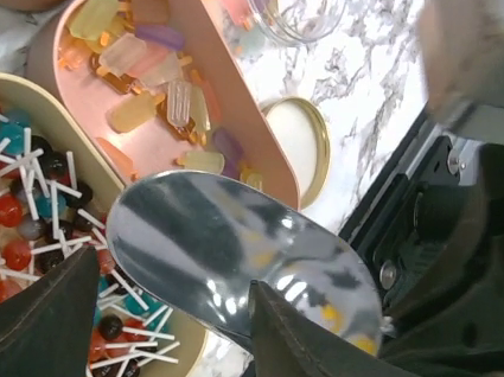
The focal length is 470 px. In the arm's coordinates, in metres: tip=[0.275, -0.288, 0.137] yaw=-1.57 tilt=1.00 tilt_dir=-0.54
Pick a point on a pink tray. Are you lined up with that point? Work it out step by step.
Pink tray: at (85, 95)
Spot straight below the gripper: (170, 290)
Offset right in the image ≈ 0.024 m, ignoring height (the point only appears left of the landing spot because of the viewpoint)
Offset up in the image ≈ 0.084 m
Image right, in the arm's axes = (cos(yaw), sin(yaw)) = (cos(-1.57), sin(-1.57)) = (0.001, -1.000)
Image up, in the arm's axes = (-sin(yaw), cos(yaw)) = (1.000, 0.001)
Move = offset right × image right + offset up × image up = 0.024 × (0.001, -1.000) + 0.084 × (1.000, 0.001) = (0.084, -0.024) m
New position = tip + move = (0.275, -0.288) + (0.084, -0.024) = (0.359, -0.312) m
Length of the move = √(0.084² + (-0.024)²) = 0.087 m
Lined up (within 0.02 m)? 0.087 ≥ 0.02, so no
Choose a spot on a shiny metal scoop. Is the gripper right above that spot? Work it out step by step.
Shiny metal scoop: at (193, 235)
Spot straight below the gripper: (170, 290)
Offset right in the image ≈ 0.008 m
Offset up in the image ≈ 0.017 m
Image right, in the arm's axes = (cos(yaw), sin(yaw)) = (cos(-1.57), sin(-1.57)) = (0.001, -1.000)
Image up, in the arm's axes = (-sin(yaw), cos(yaw)) = (1.000, 0.001)
Move = offset right × image right + offset up × image up = 0.008 × (0.001, -1.000) + 0.017 × (1.000, 0.001) = (0.017, -0.008) m
New position = tip + move = (0.275, -0.288) + (0.017, -0.008) = (0.292, -0.296) m
Length of the move = √(0.017² + (-0.008)²) = 0.019 m
Lined up (within 0.02 m)? 0.019 < 0.02, so yes
